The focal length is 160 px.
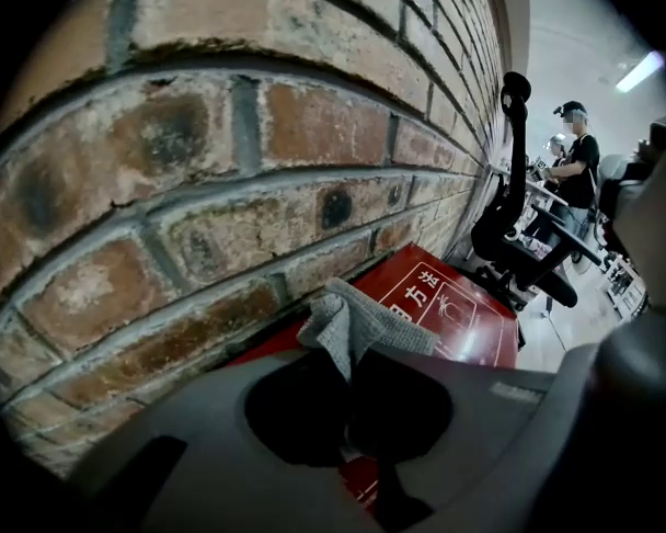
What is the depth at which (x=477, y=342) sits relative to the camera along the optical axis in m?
0.119

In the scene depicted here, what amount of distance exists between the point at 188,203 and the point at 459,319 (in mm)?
225

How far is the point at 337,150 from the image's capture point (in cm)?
9.8

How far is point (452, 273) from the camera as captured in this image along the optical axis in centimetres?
19.1

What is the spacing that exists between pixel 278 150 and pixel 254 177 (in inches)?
0.76

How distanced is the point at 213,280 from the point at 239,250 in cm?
2.5

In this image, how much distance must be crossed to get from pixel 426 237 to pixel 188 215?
1.413 feet

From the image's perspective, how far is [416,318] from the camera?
137 mm

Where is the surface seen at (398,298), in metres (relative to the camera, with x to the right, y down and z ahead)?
(0.063, 0.032, 0.152)

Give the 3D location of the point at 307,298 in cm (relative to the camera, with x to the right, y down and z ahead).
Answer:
(-2.6, 3.3, 16.6)

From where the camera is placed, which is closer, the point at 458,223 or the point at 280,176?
the point at 280,176

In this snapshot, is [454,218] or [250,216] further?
[454,218]

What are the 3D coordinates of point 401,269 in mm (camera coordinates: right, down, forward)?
(81, 3, 186)

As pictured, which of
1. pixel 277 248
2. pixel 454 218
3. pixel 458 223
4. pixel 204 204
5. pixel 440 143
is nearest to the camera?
pixel 204 204

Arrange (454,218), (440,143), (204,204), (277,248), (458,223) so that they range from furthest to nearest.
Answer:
(458,223), (454,218), (440,143), (277,248), (204,204)

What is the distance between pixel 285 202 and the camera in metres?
0.096

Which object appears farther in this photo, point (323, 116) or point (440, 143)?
point (440, 143)

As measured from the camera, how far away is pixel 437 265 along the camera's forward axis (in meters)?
0.200

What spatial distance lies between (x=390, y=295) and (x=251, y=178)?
0.147m

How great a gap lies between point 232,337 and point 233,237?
0.295ft

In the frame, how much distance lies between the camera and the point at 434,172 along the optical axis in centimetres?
21.9

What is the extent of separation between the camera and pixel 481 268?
0.996 m

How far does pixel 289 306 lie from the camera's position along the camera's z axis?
6.09 inches
